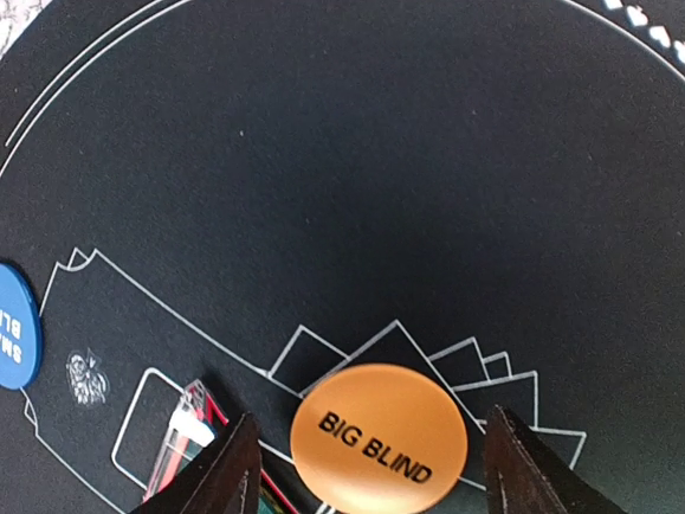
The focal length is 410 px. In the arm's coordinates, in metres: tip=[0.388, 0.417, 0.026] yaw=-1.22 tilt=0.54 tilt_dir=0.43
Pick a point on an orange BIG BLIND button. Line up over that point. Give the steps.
Orange BIG BLIND button: pixel (379, 437)
Where the gripper would land: (374, 422)
Offset right in the picture ≈ 0.001 m
Offset up in the picture ≈ -0.005 m
Picture right, in the arm's axes = (cos(yaw), sin(yaw)) = (cos(-1.22), sin(-1.22)) = (0.344, -0.939)
Picture up, in the arm's axes = (-sin(yaw), cos(yaw)) = (0.939, 0.344)
Move = offset right * picture right + offset up * picture up = 0.001 * (0.344, -0.939) + (-0.005) * (0.939, 0.344) = (-0.004, -0.003) m
New position = tip + move = (0.388, 0.417) + (-0.004, -0.003) = (0.384, 0.414) m
Distance to move = sqrt((-0.004)^2 + (-0.003)^2) = 0.005 m
Already lined up (within 0.02 m)? 0.005 < 0.02, so yes
